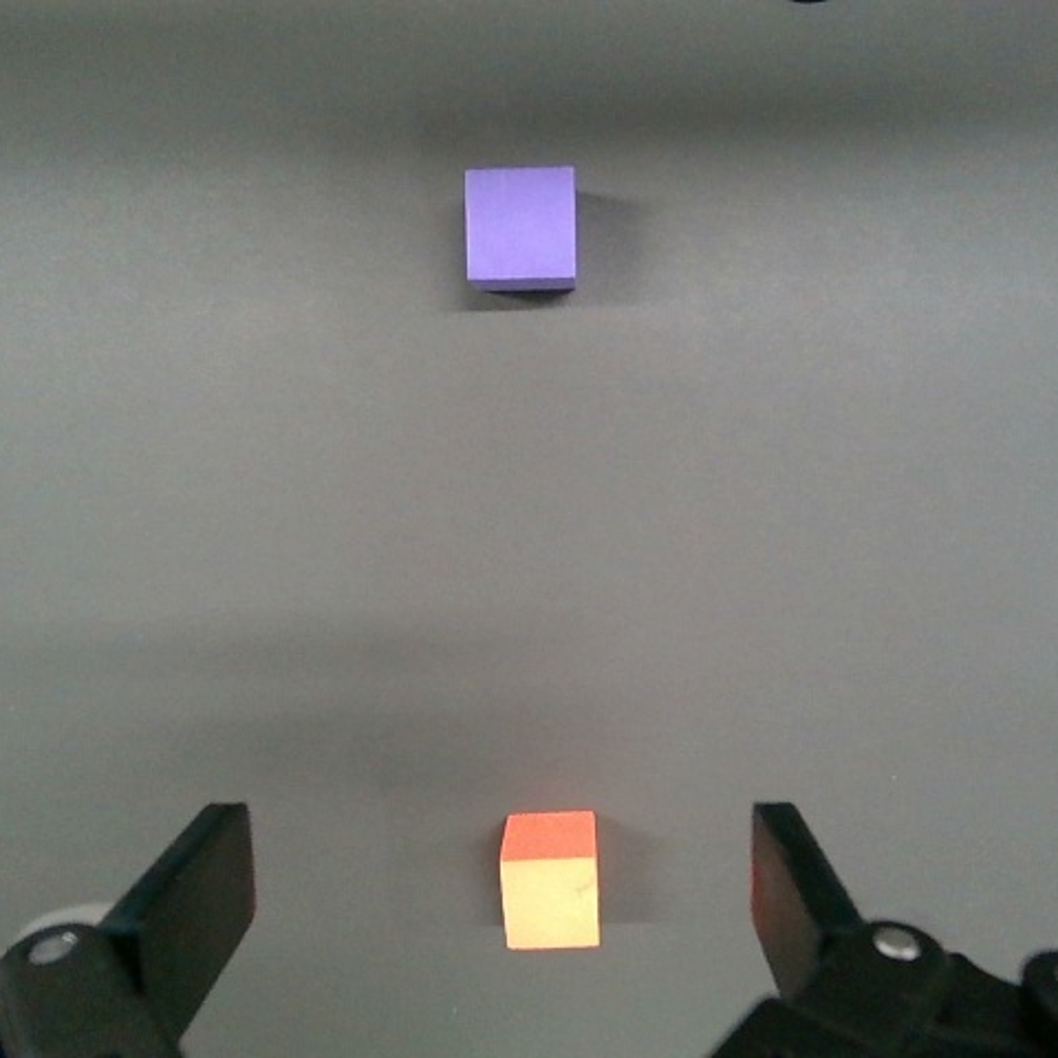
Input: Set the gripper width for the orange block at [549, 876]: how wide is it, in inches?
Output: About 2.4 in
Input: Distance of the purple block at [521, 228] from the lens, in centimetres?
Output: About 47.9 cm
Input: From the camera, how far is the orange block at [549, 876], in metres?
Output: About 0.544 m
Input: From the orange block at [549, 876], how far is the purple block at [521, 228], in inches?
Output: About 15.6 in
